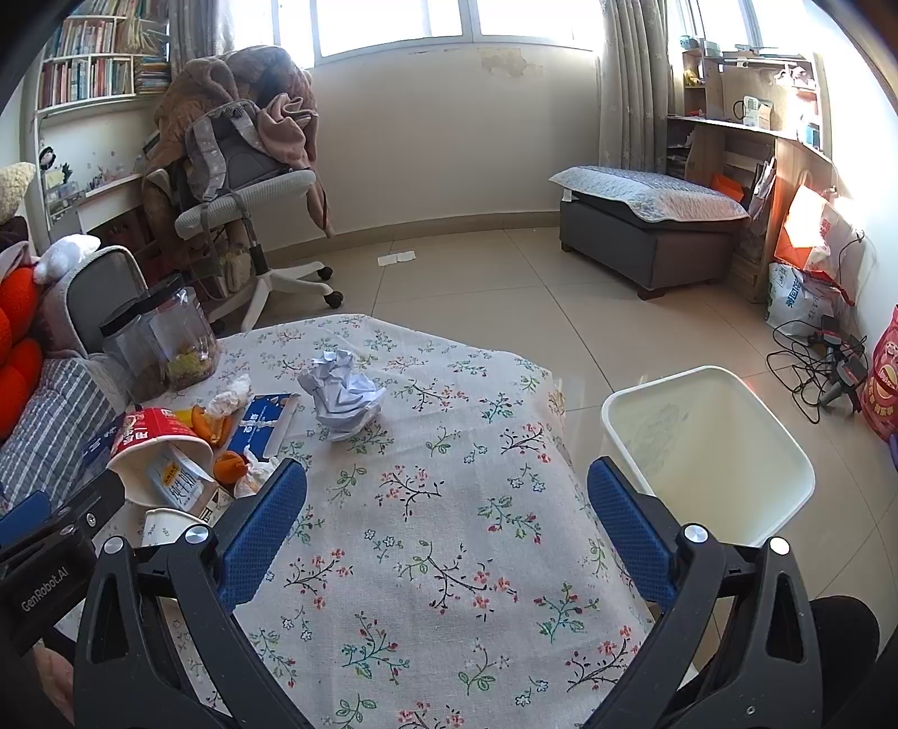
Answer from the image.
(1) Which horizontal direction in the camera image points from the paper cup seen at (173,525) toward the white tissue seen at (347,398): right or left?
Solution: Right
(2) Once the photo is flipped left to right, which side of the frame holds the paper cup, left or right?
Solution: Right
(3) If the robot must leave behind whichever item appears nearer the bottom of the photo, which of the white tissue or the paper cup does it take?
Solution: The white tissue
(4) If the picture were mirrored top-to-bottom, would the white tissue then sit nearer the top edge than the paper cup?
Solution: No
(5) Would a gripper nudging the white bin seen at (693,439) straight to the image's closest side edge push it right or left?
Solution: Right
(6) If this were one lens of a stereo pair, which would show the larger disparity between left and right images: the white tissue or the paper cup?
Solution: The paper cup
